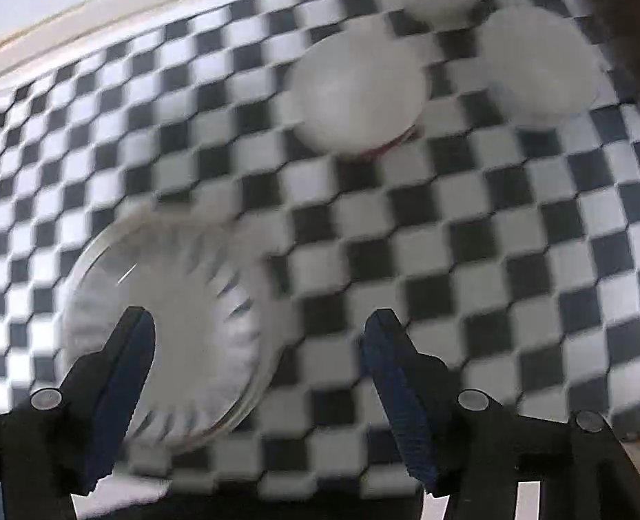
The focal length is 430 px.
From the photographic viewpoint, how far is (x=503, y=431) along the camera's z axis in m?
0.073

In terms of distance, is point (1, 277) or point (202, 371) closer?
point (202, 371)

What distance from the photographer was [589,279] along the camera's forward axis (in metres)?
0.315

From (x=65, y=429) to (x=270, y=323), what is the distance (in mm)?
250

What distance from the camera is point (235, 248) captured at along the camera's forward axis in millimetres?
325

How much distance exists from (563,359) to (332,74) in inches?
12.21

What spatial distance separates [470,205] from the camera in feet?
1.128

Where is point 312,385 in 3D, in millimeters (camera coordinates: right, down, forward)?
(-4, 104, 340)

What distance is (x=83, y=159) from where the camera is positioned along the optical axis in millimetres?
417

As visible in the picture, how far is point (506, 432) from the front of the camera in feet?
0.239

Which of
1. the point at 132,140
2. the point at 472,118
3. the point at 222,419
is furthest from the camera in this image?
the point at 132,140

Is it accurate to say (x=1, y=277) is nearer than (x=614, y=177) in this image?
No

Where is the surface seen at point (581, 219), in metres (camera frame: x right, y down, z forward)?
(0.233, -0.028, 0.324)

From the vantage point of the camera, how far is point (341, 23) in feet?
1.289

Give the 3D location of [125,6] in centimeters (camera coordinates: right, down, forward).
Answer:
(-24.8, -33.1, 44.1)

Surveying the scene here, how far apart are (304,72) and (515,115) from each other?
0.199 meters

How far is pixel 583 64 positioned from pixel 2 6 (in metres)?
0.703

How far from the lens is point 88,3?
0.424 meters

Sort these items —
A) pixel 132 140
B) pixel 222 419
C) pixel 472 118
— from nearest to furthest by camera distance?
pixel 222 419, pixel 472 118, pixel 132 140

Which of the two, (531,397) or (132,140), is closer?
(531,397)

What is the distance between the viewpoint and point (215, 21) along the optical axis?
1.378 ft

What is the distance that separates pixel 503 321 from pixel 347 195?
171 millimetres

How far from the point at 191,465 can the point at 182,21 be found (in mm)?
485
